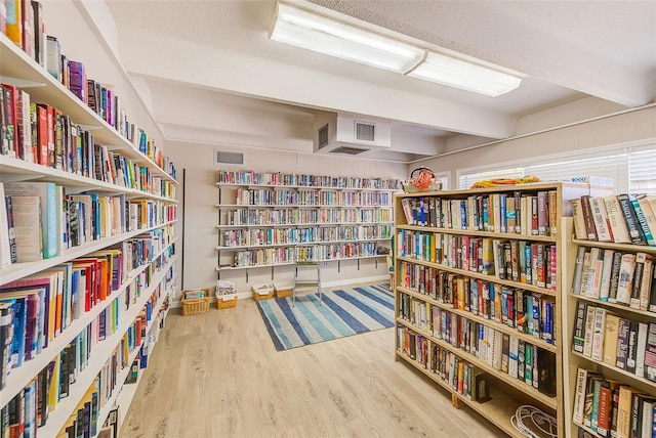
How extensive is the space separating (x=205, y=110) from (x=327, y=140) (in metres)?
1.52

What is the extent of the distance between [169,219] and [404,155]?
4304 millimetres

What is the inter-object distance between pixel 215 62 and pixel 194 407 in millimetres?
2588

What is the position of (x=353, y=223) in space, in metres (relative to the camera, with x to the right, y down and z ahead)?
(0.47, 0.09, 5.02)

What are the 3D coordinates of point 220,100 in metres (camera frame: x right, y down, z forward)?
(-1.29, -1.42, 3.24)

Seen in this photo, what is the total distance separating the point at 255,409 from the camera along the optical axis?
6.33 feet

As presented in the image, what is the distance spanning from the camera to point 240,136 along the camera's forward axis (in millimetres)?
4125

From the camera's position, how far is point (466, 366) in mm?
1903

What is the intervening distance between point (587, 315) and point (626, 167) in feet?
7.65

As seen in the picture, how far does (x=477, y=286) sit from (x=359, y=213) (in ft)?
10.9

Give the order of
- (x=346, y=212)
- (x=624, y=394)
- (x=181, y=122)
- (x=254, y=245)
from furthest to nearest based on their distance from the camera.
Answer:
(x=346, y=212)
(x=254, y=245)
(x=181, y=122)
(x=624, y=394)

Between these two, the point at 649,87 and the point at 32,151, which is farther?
the point at 649,87

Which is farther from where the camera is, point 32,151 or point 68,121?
point 68,121

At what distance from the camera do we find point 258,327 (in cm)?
326

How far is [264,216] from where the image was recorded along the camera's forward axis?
14.1 ft

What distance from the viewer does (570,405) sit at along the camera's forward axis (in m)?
1.42

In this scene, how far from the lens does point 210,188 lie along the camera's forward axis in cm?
414

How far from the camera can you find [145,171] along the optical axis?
221 cm

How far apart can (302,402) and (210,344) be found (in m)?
1.35

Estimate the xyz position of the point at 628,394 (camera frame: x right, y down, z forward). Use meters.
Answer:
(1.40, 0.82, 1.26)

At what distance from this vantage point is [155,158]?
8.25 feet

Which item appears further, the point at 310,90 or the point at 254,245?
the point at 254,245

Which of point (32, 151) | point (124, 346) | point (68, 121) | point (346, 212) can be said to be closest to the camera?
point (32, 151)
